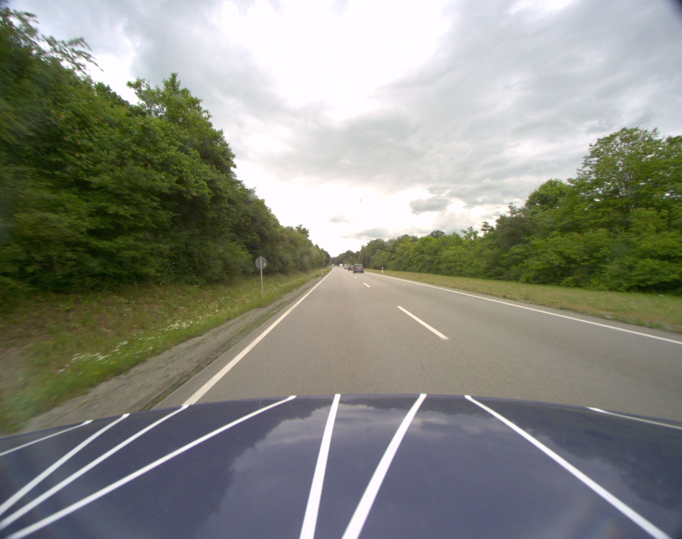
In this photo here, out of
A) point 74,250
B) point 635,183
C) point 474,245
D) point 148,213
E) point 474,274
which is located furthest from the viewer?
point 474,245

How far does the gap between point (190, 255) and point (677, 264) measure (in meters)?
24.3

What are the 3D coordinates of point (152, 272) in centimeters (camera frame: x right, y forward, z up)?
(-656, 872, -11)

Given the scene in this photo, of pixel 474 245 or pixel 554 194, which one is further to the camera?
pixel 474 245

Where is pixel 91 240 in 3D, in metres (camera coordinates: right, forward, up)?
(-7.50, 7.51, 0.86)

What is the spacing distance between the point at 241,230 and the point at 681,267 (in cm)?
2544

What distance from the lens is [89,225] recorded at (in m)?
6.70

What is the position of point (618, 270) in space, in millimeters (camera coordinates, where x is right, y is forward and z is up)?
(17125, 15844, -81)

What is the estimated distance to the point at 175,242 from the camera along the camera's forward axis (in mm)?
10352

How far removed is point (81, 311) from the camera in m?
6.71

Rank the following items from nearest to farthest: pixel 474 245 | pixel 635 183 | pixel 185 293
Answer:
pixel 185 293, pixel 635 183, pixel 474 245

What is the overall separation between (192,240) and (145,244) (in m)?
3.45

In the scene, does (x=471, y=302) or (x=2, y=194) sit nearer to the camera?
(x=2, y=194)

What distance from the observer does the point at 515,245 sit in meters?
25.7

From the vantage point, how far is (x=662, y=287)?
14.7 m

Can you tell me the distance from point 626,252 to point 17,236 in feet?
91.8

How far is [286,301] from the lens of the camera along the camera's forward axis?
12.4 metres

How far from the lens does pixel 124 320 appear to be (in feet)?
23.2

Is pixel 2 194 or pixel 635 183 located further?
pixel 635 183

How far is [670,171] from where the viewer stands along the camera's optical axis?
17.3 m

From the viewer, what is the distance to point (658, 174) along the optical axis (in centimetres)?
1771

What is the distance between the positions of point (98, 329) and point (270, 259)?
17709 millimetres

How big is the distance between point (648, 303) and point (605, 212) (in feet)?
51.0
